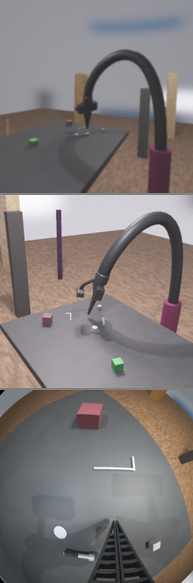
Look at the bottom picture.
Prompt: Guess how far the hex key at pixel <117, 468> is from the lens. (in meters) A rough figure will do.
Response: 0.13 metres

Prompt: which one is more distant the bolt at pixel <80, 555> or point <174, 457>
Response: point <174, 457>

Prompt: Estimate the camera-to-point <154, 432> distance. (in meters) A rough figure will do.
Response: 0.96 metres

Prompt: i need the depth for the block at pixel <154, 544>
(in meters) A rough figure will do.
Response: 0.11 metres

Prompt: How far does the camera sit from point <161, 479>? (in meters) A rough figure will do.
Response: 0.13 metres

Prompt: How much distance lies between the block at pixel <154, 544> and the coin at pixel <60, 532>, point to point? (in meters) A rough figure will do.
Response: 0.16 metres

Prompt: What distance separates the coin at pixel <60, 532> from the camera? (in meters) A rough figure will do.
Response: 0.12 metres

